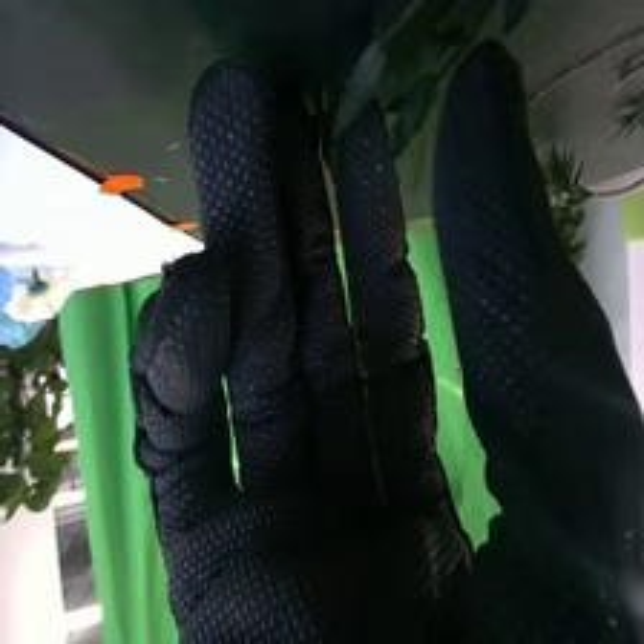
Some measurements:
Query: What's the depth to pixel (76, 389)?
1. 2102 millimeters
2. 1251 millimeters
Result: 2
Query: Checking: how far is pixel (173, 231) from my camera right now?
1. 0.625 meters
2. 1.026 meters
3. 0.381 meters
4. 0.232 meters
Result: 4
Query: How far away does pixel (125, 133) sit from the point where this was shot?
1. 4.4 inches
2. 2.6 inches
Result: 1
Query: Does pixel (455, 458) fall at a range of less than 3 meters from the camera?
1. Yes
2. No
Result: 1
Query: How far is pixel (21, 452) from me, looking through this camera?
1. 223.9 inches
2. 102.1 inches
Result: 2
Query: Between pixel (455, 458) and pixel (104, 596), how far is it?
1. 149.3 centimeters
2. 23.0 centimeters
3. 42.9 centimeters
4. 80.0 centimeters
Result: 1
